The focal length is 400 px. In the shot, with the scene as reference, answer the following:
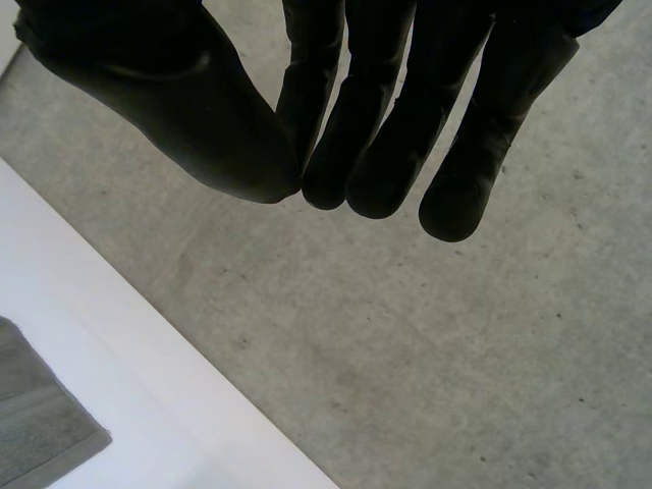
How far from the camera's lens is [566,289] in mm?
623

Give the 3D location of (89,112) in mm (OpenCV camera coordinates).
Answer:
(-484, -267, 826)

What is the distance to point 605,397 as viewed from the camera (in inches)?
23.97

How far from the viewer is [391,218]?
2.246 feet

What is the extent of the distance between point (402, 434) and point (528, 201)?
0.437 m

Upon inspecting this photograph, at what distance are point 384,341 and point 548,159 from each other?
15.59 inches

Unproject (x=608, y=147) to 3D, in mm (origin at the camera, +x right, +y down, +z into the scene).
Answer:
(440, -144, 611)

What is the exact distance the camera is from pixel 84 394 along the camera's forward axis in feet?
1.666

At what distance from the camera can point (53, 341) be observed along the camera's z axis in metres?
0.544

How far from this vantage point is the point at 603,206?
0.612 meters

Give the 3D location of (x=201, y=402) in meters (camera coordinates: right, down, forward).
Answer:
(-0.196, 0.262, 0.648)

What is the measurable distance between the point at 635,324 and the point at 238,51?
2.654ft

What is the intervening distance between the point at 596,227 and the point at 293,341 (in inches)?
20.71

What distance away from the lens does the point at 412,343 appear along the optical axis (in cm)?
67.5

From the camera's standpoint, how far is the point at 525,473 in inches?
24.92

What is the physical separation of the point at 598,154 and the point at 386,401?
1.711 ft

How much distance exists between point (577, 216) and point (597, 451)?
363 mm

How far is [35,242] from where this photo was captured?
0.697 meters
